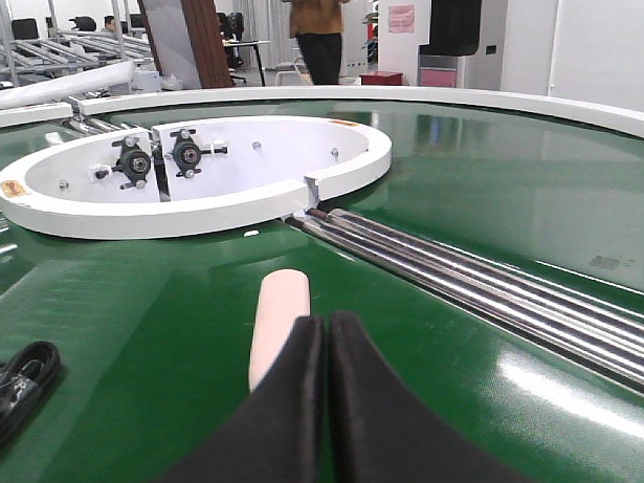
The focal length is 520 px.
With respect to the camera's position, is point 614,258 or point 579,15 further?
point 579,15

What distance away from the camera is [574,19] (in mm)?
3193

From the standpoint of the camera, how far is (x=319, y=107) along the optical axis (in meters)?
1.516

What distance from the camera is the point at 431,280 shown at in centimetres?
51.5

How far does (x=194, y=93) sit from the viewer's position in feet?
5.313

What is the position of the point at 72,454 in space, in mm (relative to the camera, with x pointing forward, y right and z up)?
(331, -156, -134)

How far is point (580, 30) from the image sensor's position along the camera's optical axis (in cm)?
318.6

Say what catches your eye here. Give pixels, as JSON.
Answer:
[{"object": "person", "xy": [318, 29]}]

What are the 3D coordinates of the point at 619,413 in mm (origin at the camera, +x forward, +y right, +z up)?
(340, 193, -111)

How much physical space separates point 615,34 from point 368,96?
2318 mm

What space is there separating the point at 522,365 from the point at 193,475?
36.9 centimetres

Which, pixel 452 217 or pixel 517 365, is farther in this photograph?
pixel 452 217

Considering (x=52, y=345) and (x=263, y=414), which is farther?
(x=52, y=345)

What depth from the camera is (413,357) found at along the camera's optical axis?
1.324 ft

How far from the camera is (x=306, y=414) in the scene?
5.14 inches

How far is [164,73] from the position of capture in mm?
2314

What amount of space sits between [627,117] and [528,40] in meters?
2.715

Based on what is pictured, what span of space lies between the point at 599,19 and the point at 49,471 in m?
3.649
